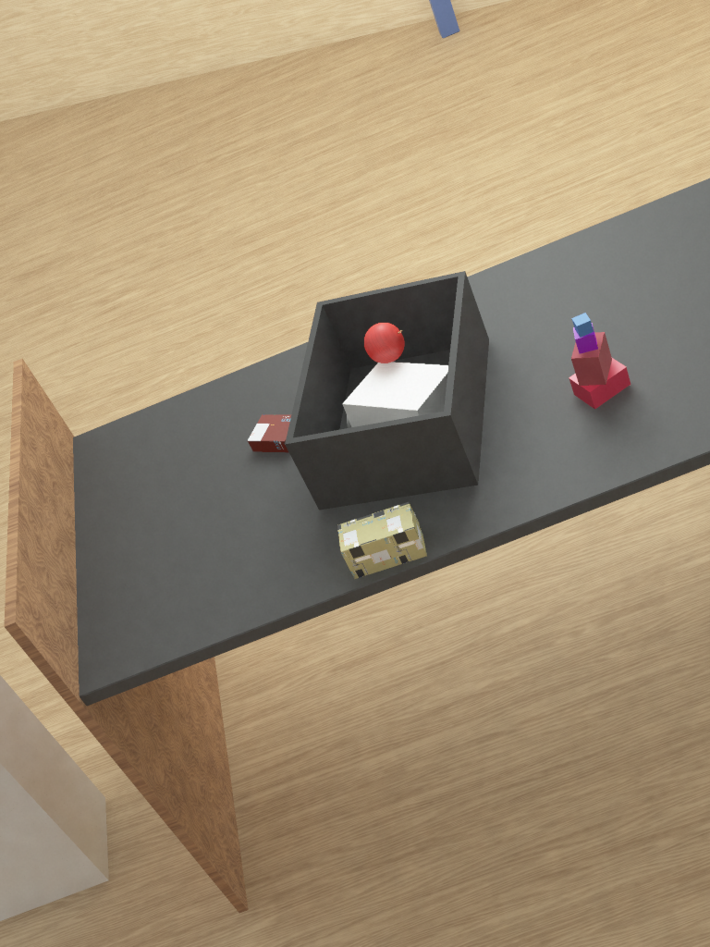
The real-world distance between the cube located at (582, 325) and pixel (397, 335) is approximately 35 centimeters.
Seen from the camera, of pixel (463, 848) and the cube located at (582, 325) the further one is pixel (463, 848).
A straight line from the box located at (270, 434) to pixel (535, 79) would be 276 centimeters long.
